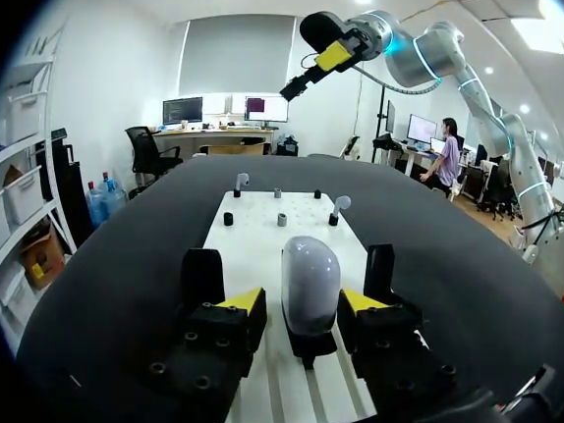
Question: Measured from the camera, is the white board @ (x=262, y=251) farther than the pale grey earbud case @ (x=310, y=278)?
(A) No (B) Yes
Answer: (B) Yes

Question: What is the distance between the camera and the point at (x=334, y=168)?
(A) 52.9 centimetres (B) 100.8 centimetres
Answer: (A) 52.9 centimetres

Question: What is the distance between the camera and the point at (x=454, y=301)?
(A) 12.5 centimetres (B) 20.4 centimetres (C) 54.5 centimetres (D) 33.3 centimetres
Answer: (A) 12.5 centimetres

